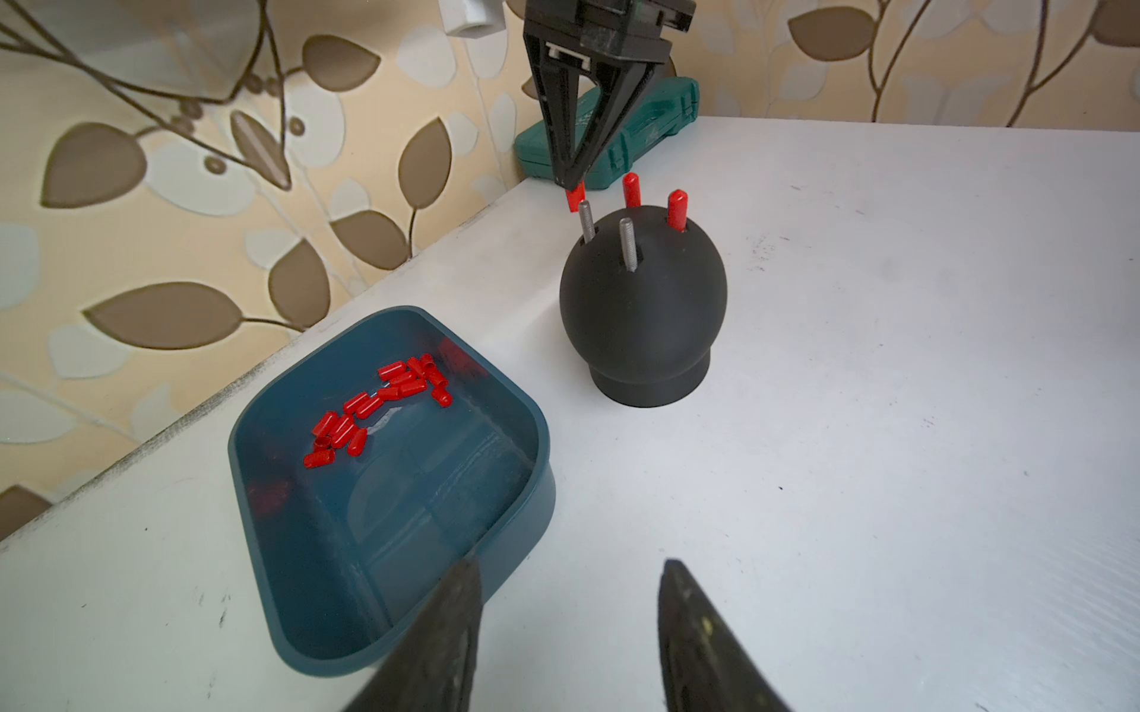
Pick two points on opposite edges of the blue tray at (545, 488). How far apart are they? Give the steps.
Physical size ~ 18.0 cm
Edges: (249, 559), (531, 399)
Size in pixels = sqrt((531 - 249)**2 + (559 - 399)**2) = 324 px
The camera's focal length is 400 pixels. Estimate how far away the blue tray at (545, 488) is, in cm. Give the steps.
Distance = focal length * physical size / size in pixels = 400 * 18.0 / 324 = 22.2 cm
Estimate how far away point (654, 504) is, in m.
0.251
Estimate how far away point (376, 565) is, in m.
0.269
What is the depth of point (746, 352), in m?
0.311
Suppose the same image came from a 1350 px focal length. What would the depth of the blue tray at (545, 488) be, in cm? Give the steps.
Distance = focal length * physical size / size in pixels = 1350 * 18.0 / 324 = 75.0 cm
